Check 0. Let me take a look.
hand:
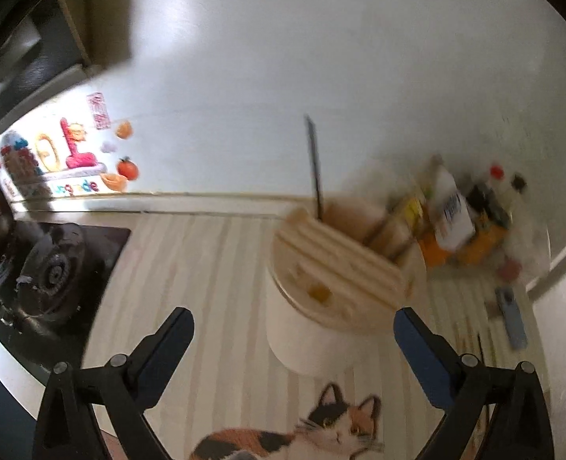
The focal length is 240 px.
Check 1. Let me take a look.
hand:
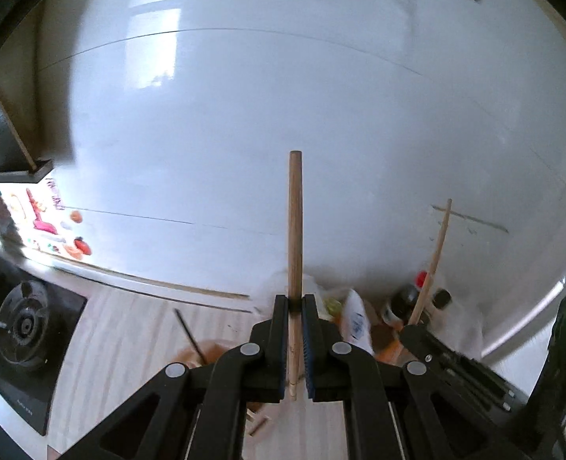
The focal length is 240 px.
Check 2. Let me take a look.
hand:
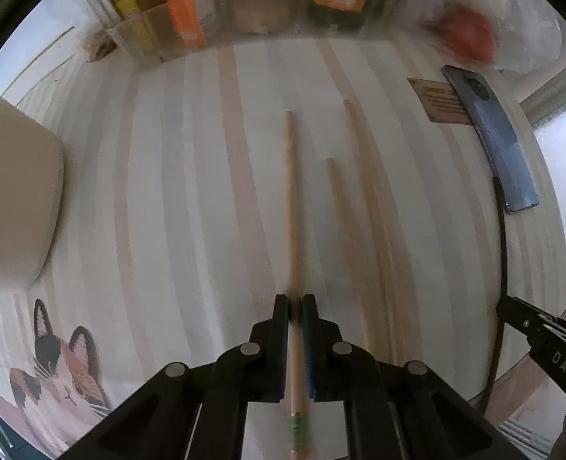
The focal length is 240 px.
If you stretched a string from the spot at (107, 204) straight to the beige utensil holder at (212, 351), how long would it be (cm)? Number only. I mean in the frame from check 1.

31.1

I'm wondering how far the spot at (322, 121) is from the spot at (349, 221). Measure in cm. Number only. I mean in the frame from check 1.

16.0

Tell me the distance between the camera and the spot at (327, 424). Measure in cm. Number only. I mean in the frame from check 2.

11.6

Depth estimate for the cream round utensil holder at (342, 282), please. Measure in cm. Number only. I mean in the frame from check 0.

17.9

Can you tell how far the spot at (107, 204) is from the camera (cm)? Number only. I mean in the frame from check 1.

34.6

